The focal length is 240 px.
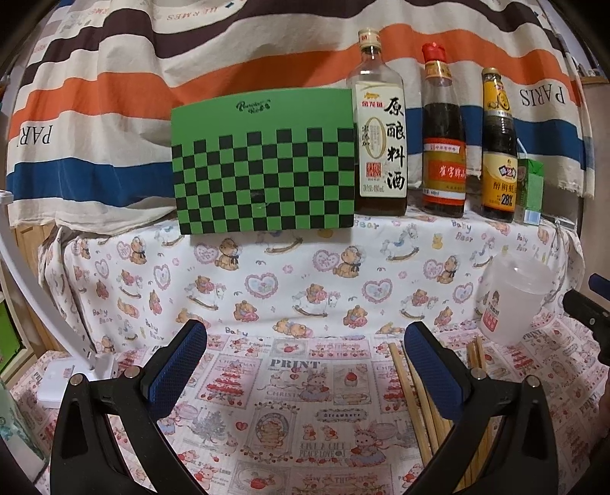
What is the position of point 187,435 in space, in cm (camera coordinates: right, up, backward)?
(-10.0, -15.5, -13.6)

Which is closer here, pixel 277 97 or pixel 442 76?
pixel 277 97

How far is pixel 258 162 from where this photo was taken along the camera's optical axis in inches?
7.52

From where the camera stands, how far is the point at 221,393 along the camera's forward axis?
191 millimetres

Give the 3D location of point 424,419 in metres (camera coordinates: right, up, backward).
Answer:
(0.106, -0.146, -0.149)

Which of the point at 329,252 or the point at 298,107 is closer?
the point at 298,107

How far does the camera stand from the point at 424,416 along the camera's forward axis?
0.150m

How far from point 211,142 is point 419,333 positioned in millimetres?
213

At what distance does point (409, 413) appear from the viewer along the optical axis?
15.8cm

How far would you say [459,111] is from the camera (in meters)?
0.216

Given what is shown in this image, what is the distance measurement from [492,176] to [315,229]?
0.272 m

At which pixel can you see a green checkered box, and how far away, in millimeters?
[263, 164], 192 millimeters

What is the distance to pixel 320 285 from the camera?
259 millimetres

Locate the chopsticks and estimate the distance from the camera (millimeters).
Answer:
(410, 404), 167 millimeters

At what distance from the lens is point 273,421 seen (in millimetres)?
163

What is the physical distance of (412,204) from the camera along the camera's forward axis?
1.022 feet

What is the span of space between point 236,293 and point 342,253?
5.01 inches

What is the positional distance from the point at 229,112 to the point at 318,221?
0.130 meters

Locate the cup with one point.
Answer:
(511, 301)
